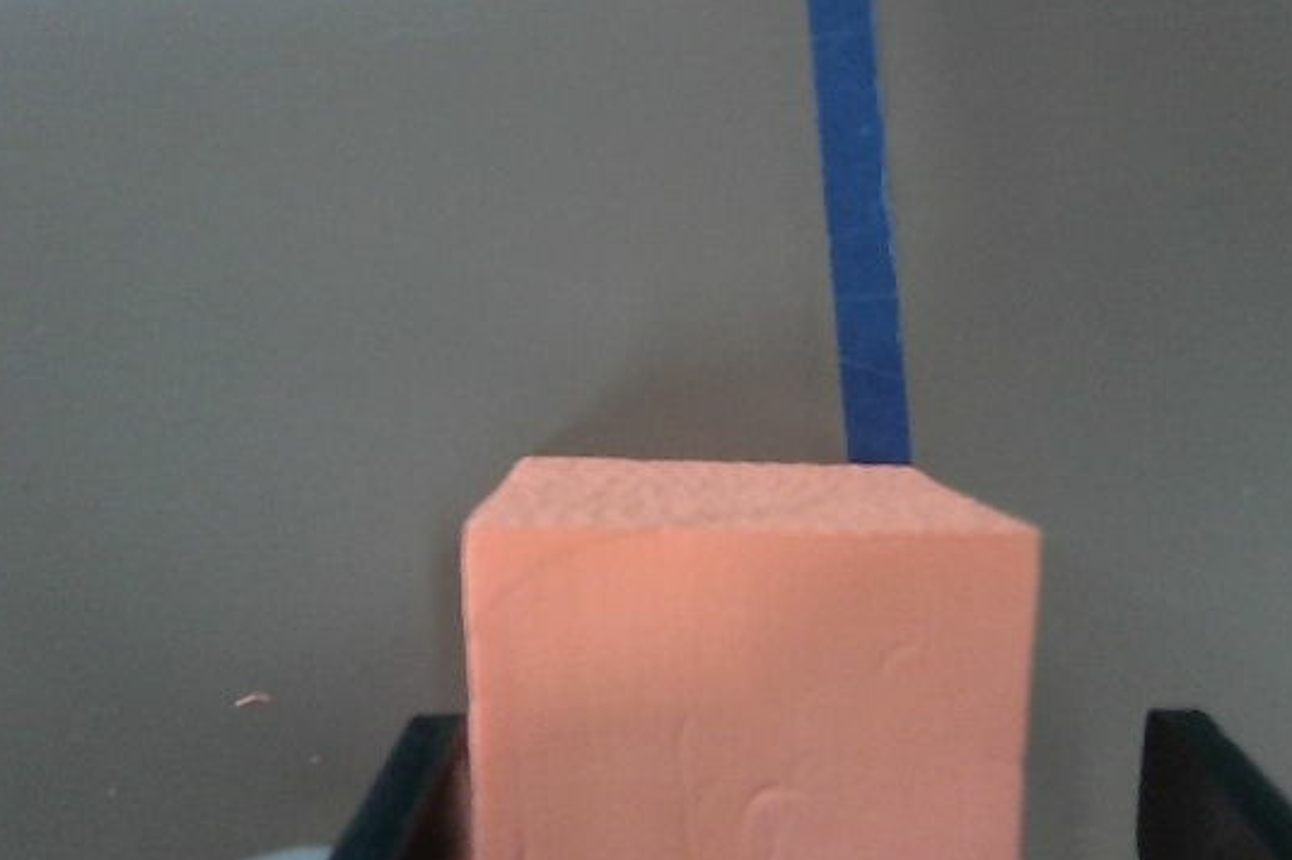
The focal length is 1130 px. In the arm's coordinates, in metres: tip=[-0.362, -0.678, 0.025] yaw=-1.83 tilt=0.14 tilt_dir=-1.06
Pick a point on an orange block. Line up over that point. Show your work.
Orange block: pixel (747, 675)
Where the gripper would land: (804, 746)
Gap right in the image ≈ -0.012 m
Gap up in the image ≈ 0.024 m
Image right, in the arm's axes = (cos(yaw), sin(yaw)) = (cos(-1.83), sin(-1.83)) = (-0.256, -0.967)
Image up, in the arm's axes = (-sin(yaw), cos(yaw)) = (0.967, -0.256)
Move = gap right × image right + gap up × image up = -0.012 × (-0.256, -0.967) + 0.024 × (0.967, -0.256) = (0.026, 0.005) m
New position = tip + move = (-0.362, -0.678) + (0.026, 0.005) = (-0.336, -0.673) m
Length of the move = √(0.026² + 0.005²) = 0.026 m
Lined up already (within 0.02 m)? 0.026 ≥ 0.02, so no
